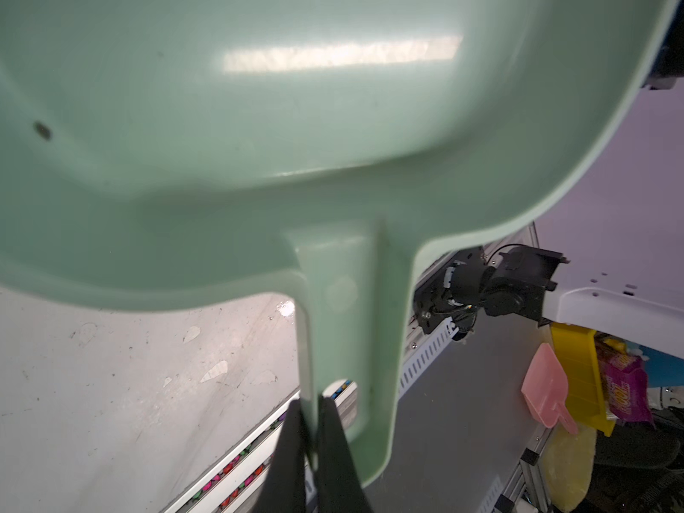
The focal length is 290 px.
how far away is the spot at (408, 111) from the camera in this shot
A. 11.8 cm
B. 6.6 cm
B
I want to know how far the spot at (337, 129) is from the spot at (25, 326).
A. 29.3 cm
B. 47.5 cm
C. 76.8 cm
A
depth from camera for the spot at (337, 129)
A. 11.7 cm
B. 6.4 cm
B
If I'm looking through this camera, how far away is the spot at (25, 326)?
A. 43.3 cm
B. 20.2 cm
C. 29.6 cm
B
I want to know how far the spot at (136, 384) is from the camera.
A. 24.9 cm
B. 8.2 cm
C. 14.3 cm
A
How far off is the spot at (456, 392) from whoever took this picture?
A. 110.3 cm
B. 54.7 cm
C. 27.1 cm
B
From where the camera stands, is the spot at (89, 357) or the spot at (493, 449) closer?
A. the spot at (89, 357)
B. the spot at (493, 449)
A
